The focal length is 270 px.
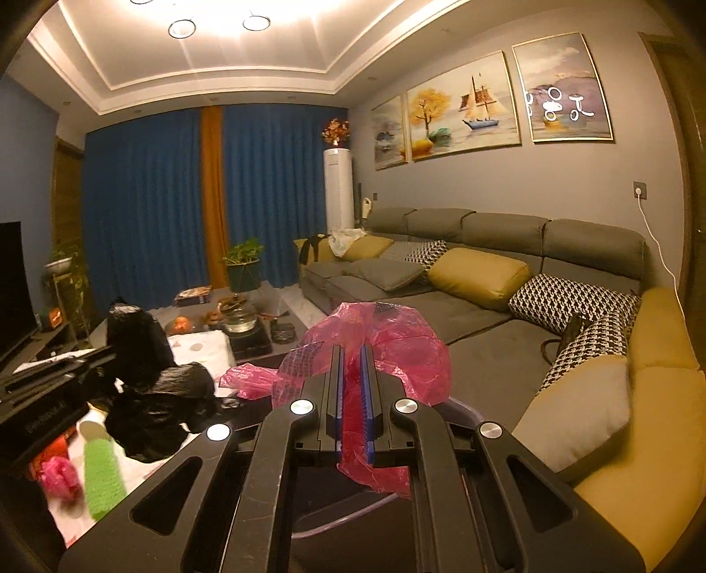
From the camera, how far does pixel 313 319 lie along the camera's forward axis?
7.840ft

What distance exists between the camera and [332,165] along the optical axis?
3.160 metres

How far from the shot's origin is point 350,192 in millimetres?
3279

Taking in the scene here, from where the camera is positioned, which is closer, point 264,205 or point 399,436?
point 399,436

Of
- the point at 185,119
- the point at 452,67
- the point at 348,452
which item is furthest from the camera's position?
the point at 185,119

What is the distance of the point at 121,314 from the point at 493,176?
6.993 feet

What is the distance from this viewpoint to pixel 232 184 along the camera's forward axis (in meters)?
2.932

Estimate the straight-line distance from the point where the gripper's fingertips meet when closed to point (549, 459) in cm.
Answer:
38.5

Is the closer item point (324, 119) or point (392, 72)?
point (392, 72)

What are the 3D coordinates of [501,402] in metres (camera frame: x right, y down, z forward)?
(0.421, 0.321, 0.636)

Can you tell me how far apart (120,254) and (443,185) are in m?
3.648

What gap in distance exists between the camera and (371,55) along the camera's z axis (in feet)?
6.462

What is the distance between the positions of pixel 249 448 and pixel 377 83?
342.7 centimetres

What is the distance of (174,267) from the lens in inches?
110.18

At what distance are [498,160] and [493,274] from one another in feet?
3.035

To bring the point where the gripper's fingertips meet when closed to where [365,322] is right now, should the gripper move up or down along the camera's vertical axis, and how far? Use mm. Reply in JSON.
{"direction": "up", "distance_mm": 19}

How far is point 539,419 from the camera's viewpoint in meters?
0.365

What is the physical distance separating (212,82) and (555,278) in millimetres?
3592

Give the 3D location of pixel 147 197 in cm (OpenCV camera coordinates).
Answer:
(-243.0, -108.7, 245.8)

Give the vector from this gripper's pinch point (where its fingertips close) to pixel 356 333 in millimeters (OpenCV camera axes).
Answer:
(2, -15, 2)

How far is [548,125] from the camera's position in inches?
45.48

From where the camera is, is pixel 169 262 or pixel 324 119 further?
pixel 324 119

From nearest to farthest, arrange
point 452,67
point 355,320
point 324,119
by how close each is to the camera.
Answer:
point 355,320
point 452,67
point 324,119

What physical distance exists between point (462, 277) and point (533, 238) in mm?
503

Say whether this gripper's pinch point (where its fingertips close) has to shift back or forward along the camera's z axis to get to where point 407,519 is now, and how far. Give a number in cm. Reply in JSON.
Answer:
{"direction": "forward", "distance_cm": 5.3}

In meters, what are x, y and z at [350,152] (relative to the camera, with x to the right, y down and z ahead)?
(-0.008, -1.841, 3.366)

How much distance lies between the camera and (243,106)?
2.714 meters
